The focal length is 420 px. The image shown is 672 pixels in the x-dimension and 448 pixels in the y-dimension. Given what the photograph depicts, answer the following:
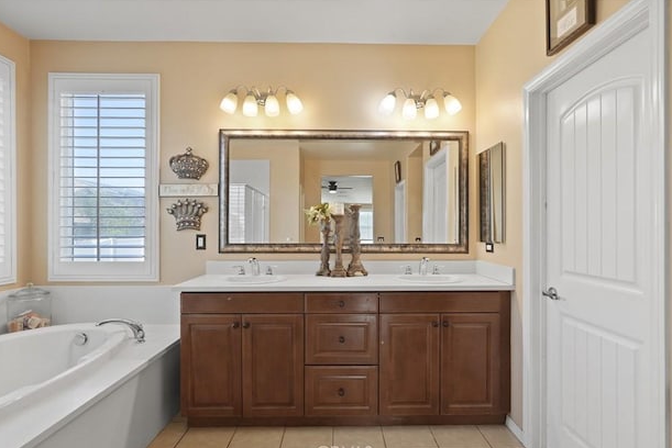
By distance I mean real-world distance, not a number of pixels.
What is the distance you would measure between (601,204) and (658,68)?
0.58 meters

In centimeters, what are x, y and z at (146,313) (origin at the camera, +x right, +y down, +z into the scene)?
(-135, 64, 300)

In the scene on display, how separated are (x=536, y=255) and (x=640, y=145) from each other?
0.82 metres

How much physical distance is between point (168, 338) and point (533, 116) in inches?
99.1

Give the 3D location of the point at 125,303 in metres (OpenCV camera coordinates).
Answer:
(-1.50, 0.57, 3.00)

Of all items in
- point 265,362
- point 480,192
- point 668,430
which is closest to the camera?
point 668,430

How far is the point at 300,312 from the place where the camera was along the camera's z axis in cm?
243

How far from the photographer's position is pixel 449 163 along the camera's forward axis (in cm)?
303

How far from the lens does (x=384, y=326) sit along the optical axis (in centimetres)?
244

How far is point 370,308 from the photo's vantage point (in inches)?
96.0

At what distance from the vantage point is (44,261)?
2.99 meters

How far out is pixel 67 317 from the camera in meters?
2.99

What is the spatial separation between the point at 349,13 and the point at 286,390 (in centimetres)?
233

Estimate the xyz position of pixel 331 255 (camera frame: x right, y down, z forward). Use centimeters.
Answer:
(-3, 23, 306)

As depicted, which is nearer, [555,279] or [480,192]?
[555,279]

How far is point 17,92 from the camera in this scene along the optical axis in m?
2.89

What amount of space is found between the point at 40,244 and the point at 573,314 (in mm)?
3391

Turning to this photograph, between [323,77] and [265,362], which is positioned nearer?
[265,362]

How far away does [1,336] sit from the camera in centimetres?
249

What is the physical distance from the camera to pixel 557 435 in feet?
6.87

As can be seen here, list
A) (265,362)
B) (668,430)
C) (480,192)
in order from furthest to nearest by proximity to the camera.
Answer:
(480,192) → (265,362) → (668,430)

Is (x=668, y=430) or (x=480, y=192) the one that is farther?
(x=480, y=192)

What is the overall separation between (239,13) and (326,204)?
1343 millimetres
